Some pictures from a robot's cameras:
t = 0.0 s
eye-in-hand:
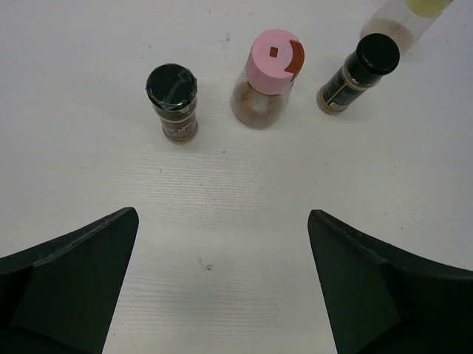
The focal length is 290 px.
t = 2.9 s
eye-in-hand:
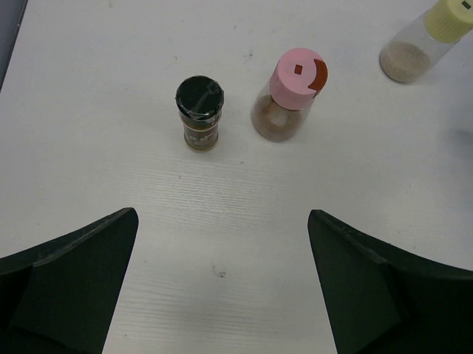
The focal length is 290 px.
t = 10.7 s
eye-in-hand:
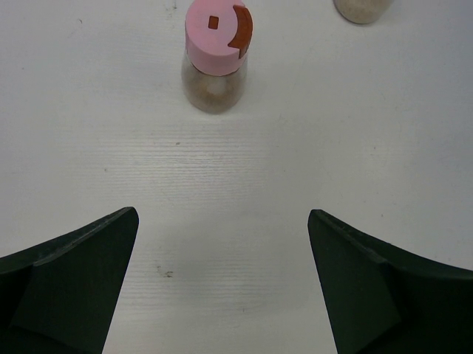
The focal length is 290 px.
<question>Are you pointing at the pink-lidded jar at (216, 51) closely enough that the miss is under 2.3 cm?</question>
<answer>No.</answer>
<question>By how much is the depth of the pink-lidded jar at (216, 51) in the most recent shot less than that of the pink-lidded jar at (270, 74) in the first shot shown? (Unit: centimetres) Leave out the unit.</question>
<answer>4.7</answer>
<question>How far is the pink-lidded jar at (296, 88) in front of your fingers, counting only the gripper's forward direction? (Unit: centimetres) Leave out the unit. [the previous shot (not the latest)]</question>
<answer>13.9</answer>
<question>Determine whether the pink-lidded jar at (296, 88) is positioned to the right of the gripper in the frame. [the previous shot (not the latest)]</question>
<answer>Yes.</answer>
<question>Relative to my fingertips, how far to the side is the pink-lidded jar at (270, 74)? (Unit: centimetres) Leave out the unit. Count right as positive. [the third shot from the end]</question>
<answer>3.5</answer>
